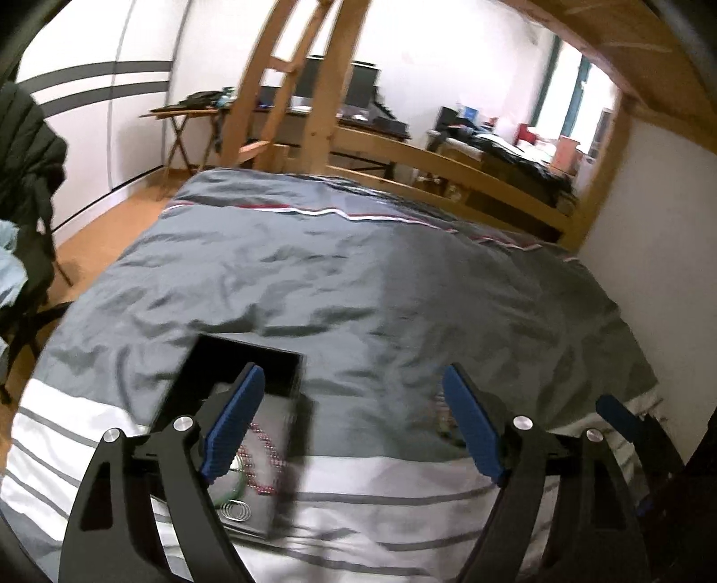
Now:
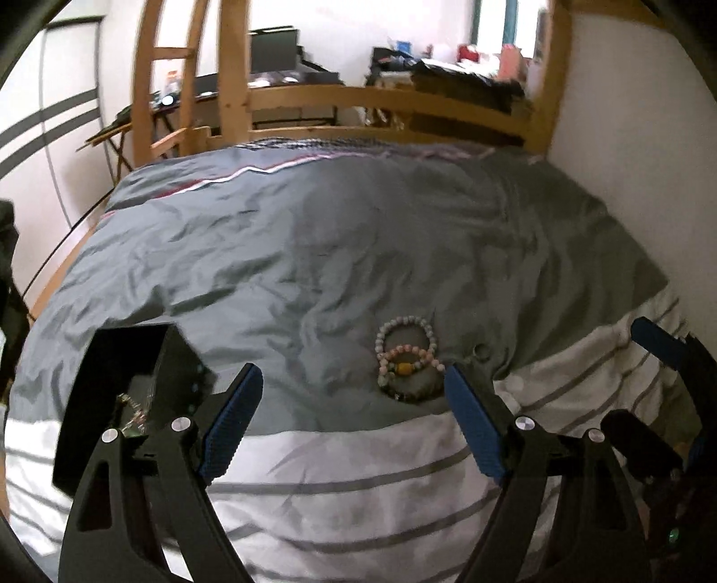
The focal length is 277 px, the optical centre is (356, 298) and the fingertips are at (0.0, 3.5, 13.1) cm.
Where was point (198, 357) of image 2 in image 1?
[299, 383]
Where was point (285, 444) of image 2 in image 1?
[378, 465]
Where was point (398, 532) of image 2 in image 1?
[446, 538]
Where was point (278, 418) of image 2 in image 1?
[374, 445]
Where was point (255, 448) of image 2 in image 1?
[353, 467]
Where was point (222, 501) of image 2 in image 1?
[314, 508]
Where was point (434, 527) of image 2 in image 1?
[467, 537]
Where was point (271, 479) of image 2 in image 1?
[367, 492]
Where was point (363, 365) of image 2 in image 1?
[430, 414]
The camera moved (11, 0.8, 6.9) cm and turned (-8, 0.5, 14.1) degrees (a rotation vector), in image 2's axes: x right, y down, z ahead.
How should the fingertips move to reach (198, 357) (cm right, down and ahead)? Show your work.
In image 1: (299, 383)
Lens distortion: too large to triangulate
Depth by eye: about 22.9 cm
Right of the camera: about -15.0 cm
Down from the camera: about 5.6 cm
From the fingertips = (right, down, depth) - fingertips = (-15.0, 5.6, 22.9) - (0.0, 3.5, 13.1) = (-15.0, 2.1, 9.8) cm
Between the fingers? no
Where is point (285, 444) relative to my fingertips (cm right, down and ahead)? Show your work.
In image 1: (378, 465)
Lens distortion: too large to triangulate
Depth by eye: about 19.0 cm
Right of the camera: about -5.5 cm
Down from the camera: about 11.3 cm
From the fingertips = (right, down, depth) - fingertips = (-5.5, 11.3, 19.0) - (0.0, 3.5, 13.1) = (-5.5, 7.8, 5.9) cm
Between the fingers? no
